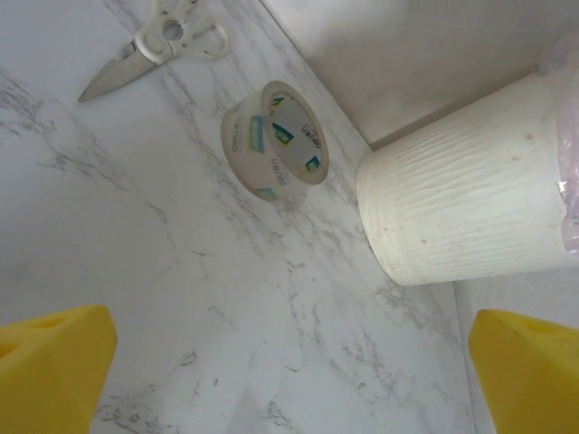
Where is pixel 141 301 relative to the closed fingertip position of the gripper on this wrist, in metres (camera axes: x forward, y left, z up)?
(0.115, 0.089, -0.022)

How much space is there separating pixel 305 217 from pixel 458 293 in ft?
1.956

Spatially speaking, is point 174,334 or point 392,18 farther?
point 392,18

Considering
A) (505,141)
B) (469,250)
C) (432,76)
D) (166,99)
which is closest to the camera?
(166,99)

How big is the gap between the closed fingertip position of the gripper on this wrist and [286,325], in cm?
22.3

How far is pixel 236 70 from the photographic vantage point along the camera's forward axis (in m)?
0.361

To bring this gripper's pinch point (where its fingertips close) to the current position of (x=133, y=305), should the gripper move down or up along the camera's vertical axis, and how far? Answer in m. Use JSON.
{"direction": "down", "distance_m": 0.023}

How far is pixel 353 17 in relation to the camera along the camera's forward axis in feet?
1.508

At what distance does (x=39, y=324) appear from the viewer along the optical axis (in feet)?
0.266

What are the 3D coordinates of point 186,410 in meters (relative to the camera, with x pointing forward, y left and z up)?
(0.213, 0.061, -0.118)

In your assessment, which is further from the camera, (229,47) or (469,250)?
(469,250)

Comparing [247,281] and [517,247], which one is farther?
[517,247]

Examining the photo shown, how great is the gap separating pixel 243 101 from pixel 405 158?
254 mm

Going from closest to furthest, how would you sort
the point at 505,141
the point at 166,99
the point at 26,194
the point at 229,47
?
1. the point at 26,194
2. the point at 166,99
3. the point at 229,47
4. the point at 505,141

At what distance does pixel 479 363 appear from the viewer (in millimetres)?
91

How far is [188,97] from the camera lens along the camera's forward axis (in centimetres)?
29.3

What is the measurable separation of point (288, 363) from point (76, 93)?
9.85 inches

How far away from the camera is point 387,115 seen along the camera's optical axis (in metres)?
0.577

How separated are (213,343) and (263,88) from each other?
0.676ft

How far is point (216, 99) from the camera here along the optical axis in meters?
0.322

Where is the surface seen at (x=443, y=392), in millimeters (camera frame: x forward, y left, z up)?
(559, -248, -283)

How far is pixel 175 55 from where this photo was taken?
289 millimetres

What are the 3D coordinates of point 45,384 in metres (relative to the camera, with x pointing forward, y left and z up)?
(0.071, 0.049, -0.035)

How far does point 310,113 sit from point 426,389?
42.3 cm

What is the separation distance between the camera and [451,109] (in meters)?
0.549

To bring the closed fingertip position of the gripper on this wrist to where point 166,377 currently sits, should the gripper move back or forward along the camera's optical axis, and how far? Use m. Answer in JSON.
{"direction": "forward", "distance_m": 0.114}
